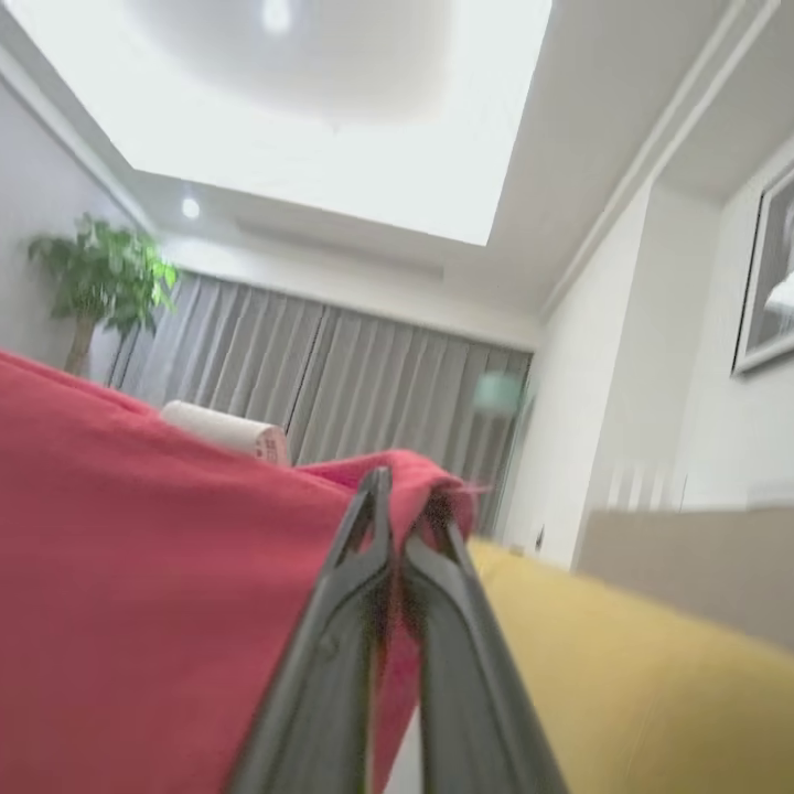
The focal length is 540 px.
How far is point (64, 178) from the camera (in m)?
3.123
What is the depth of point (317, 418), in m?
3.913
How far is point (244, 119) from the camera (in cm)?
289.1
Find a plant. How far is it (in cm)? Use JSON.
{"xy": [100, 277], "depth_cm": 318.8}
